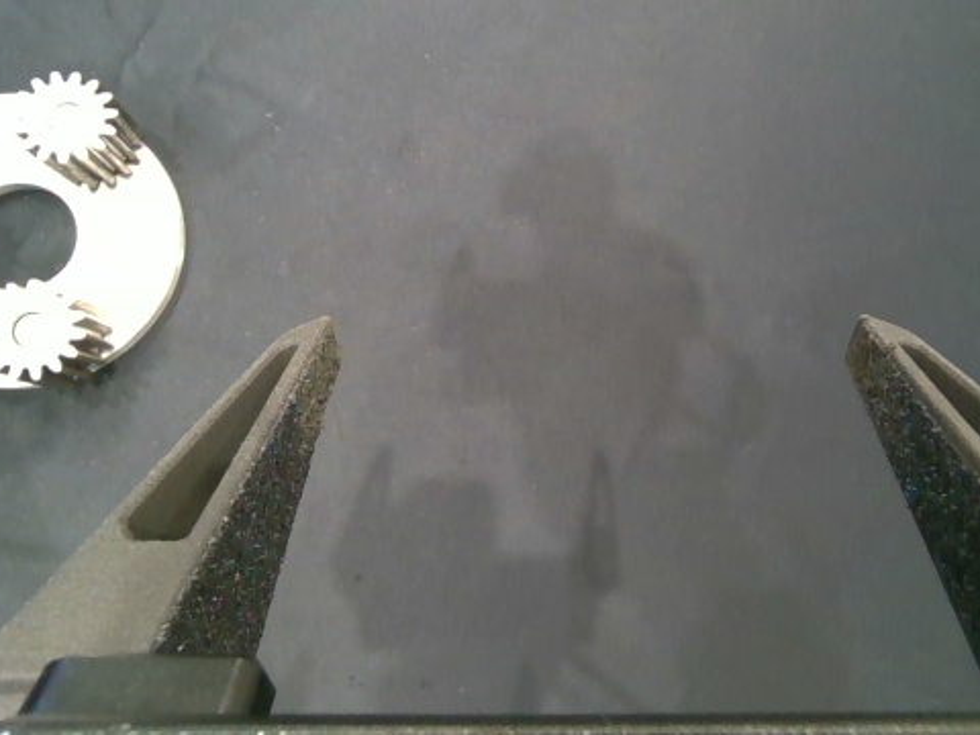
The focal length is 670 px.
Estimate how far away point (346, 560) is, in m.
0.305
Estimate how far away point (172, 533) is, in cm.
8.1
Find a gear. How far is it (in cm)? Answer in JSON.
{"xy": [76, 125], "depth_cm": 29.0}
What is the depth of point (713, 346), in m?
0.344
